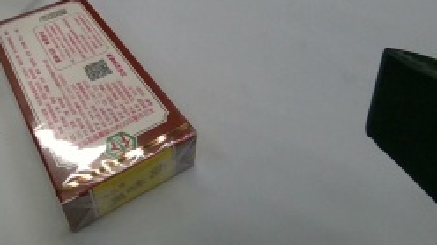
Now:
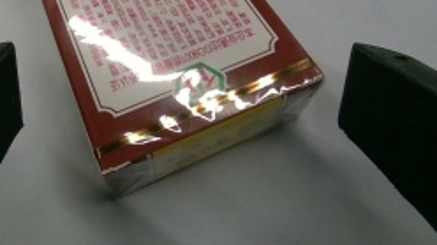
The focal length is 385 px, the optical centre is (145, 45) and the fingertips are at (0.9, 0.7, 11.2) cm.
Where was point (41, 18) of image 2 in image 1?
[17, 114]
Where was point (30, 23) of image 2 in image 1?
[8, 119]
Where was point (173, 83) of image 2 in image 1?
[104, 146]
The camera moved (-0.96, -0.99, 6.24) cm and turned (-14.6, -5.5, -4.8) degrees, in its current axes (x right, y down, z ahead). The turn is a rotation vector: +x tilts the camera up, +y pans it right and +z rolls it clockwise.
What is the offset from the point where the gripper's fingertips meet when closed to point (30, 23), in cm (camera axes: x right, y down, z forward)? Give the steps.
Match in image 1: (8, 119)
Lens distortion: small
With the camera's turn undone = (8, 119) rotated by (14.6, 5.5, 4.8) degrees = (48, 10)
Shift in x = 48 − 30 = 18 px
Pixels from centre = 48 − 145 = -97 px
Depth = (focal length × move right − pixels from centre × move ahead) ÷ shift = (385 × (-0.96) − (-97) × 6.24) ÷ 18 = (-369.6 − (-605.28)) ÷ 18 = 235.68 ÷ 18 = 13.1 cm
Right of the camera = (x − centre x) × depth ÷ focal length = (30 − 145) × 13.1 ÷ 385 = -3.9 cm
Down from the camera = (y − centre y) × depth ÷ focal length = (23 − 45) × 13.1 ÷ 385 = -0.7 cm
Offset = (right, down, depth) − fingertips = (-3.9, -0.7, 13.1) − (0.9, 0.7, 11.2) = (-4.8, -1.4, 1.9) cm
Between the fingers? no
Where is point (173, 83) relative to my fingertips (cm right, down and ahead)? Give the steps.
Match in image 1: (104, 146)
Lens distortion: small
With the camera's turn undone = (104, 146) rotated by (14.6, 5.5, 4.8) degrees = (138, 43)
Shift in y = 43 − 83 = -40 px
Pixels from centre = 43 − 45 = -2 px
Depth = (focal length × move down − pixels from centre × move ahead) ÷ shift = (385 × (-0.99) − (-2) × 6.24) ÷ (-40) = (-381.15 − (-12.48)) ÷ (-40) = -368.67 ÷ (-40) = 9.2 cm
Right of the camera = (x − centre x) × depth ÷ focal length = (173 − 145) × 9.2 ÷ 385 = 0.7 cm
Down from the camera = (y − centre y) × depth ÷ focal length = (83 − 45) × 9.2 ÷ 385 = 0.9 cm
Offset = (right, down, depth) − fingertips = (0.7, 0.9, 9.2) − (0.9, 0.7, 11.2) = (-0.2, 0.2, -2.0) cm
Between the fingers? yes
